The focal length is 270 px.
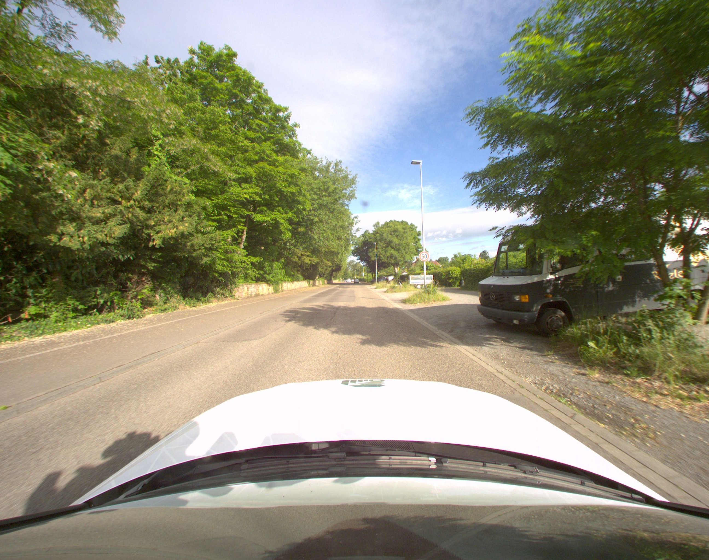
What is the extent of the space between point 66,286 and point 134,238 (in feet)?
8.27

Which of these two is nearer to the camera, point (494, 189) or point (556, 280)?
point (494, 189)

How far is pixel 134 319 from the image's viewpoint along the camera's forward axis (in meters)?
8.28

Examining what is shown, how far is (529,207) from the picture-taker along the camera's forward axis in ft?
15.6

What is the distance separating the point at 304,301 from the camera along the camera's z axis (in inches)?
640

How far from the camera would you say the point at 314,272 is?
2271 inches

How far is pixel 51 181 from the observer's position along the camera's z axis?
6.01 metres

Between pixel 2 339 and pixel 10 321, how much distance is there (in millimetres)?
1699

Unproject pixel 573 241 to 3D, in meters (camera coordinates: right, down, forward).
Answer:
(3.33, -0.56, 4.12)

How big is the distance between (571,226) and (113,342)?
9.11 metres

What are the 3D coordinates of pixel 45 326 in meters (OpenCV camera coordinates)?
(-8.18, 1.24, 6.91)

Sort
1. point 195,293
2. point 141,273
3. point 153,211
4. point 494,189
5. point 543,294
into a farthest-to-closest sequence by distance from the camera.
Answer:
1. point 195,293
2. point 141,273
3. point 153,211
4. point 543,294
5. point 494,189

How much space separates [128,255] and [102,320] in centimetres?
436

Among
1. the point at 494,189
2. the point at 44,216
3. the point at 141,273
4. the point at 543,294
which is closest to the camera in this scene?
the point at 494,189

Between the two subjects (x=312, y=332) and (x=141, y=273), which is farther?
(x=141, y=273)

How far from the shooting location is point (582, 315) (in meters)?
4.89

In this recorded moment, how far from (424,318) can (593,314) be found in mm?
4709

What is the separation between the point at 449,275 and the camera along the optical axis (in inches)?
1075

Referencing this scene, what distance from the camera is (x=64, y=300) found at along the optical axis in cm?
824

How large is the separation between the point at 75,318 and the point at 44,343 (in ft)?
11.3

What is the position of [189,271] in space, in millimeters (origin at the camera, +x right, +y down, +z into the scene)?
(-10176, -436, 15892)

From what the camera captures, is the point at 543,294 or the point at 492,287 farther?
the point at 492,287

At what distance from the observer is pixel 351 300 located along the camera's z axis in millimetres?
16585
